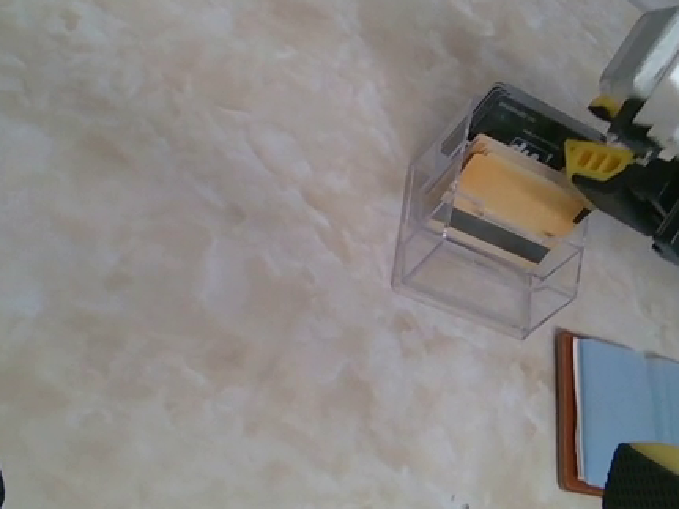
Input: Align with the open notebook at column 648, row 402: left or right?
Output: Right.
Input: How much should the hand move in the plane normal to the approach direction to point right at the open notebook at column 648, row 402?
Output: 239 millimetres to the right / 214 millimetres down.
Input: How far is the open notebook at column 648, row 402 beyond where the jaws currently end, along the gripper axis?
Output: 266 millimetres.
